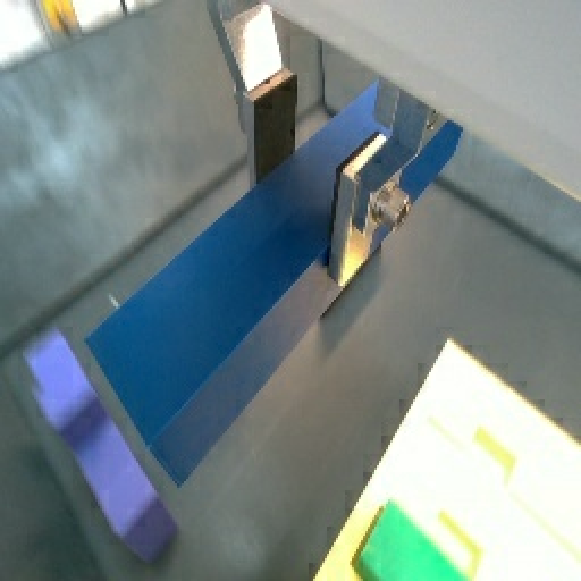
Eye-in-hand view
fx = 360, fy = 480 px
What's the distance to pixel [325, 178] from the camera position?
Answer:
Approx. 6.3 in
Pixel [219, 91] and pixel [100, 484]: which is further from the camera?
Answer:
Pixel [219, 91]
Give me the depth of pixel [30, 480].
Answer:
Approx. 12.1 in
